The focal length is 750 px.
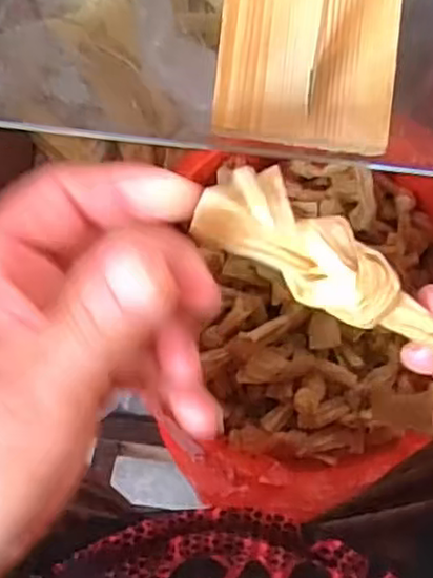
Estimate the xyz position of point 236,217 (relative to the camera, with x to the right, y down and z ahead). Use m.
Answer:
(0.006, -0.020, 0.212)

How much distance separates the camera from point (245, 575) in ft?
1.160

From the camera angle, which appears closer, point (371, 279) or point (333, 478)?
point (371, 279)

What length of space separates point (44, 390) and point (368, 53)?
0.654ft

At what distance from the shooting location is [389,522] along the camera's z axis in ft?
1.291

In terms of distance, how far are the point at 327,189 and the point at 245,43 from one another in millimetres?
258

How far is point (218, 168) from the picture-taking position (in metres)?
0.530

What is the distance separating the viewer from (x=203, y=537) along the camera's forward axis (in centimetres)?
38.6

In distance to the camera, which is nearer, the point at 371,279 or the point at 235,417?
the point at 371,279

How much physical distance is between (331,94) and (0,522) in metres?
0.208

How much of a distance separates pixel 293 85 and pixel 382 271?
133 millimetres

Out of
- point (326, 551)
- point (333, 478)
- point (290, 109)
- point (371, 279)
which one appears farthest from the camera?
point (333, 478)

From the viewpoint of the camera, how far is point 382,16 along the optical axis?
0.314 m

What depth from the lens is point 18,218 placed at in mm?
236

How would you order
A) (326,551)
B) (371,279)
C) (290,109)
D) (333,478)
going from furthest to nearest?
1. (333,478)
2. (326,551)
3. (290,109)
4. (371,279)

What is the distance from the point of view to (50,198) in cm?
23.9

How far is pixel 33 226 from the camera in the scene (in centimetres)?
23.6

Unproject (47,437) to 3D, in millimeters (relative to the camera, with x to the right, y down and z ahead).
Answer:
(-46, 40, 206)

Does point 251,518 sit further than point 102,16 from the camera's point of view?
No

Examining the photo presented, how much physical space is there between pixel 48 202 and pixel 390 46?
6.43 inches

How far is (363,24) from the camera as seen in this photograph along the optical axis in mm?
314

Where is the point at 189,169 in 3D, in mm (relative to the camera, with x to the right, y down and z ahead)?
(-18, -81, 517)
